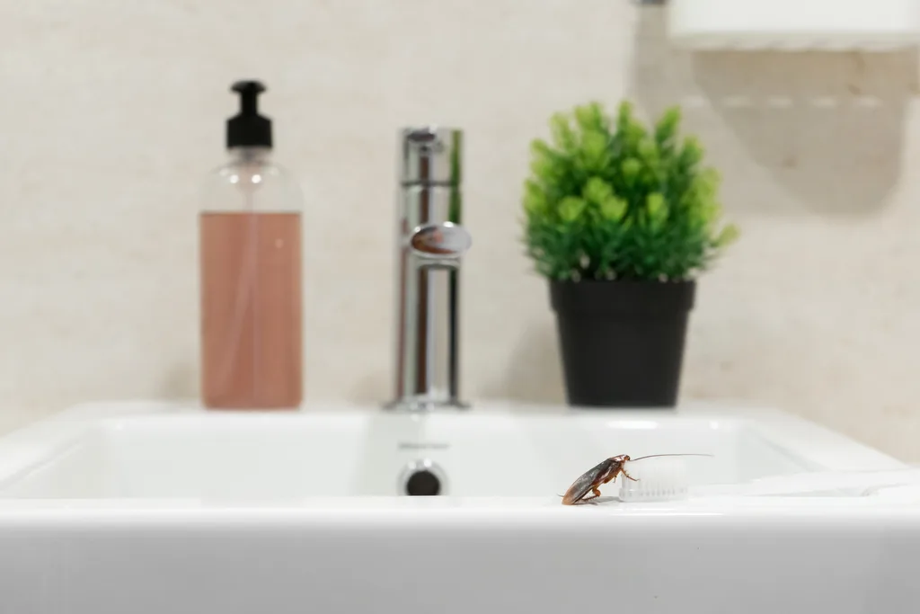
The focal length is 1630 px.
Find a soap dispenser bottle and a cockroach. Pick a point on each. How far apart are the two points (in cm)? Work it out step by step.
Soap dispenser bottle: at (252, 271), depth ≈ 87.2 cm
Cockroach: at (606, 476), depth ≈ 65.4 cm
Difference across the image ≈ 19.1 cm
Depth difference = 87.2 − 65.4 = 21.8 cm
Distance = √(difference across the image² + depth difference²) = √(19.1² + 21.8²) = 29.0 cm
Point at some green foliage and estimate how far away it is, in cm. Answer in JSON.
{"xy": [621, 199], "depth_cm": 87.5}
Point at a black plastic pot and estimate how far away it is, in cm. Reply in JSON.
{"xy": [623, 340], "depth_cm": 87.3}
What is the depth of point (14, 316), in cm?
95.3
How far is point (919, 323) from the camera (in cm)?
97.3
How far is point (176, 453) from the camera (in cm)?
85.3
